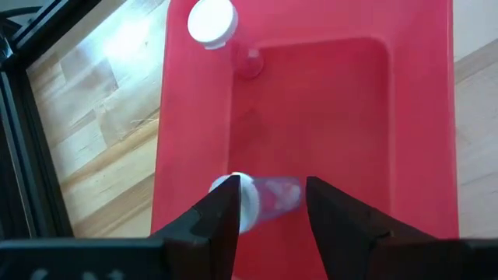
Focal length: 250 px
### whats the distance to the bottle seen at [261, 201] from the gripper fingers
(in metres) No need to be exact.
Around 0.01 m.

